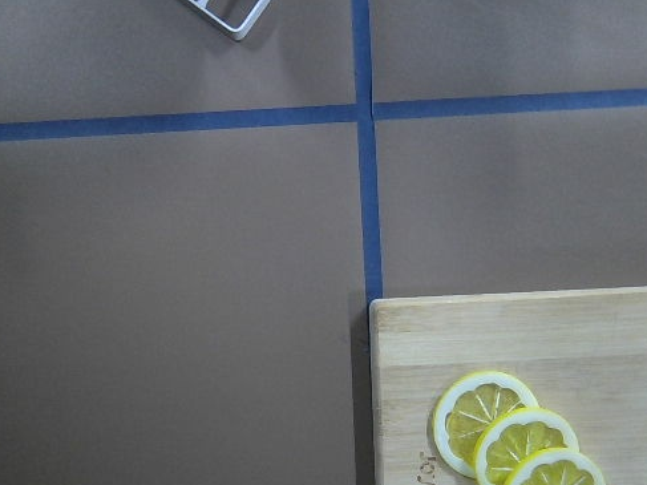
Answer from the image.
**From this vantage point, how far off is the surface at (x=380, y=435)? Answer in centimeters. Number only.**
34.1

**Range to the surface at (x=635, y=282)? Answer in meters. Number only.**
0.364

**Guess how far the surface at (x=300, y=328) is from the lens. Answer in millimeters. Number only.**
350

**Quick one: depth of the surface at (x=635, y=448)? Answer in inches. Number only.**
13.7

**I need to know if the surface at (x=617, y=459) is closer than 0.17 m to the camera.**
No

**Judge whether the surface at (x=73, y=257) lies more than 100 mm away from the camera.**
Yes

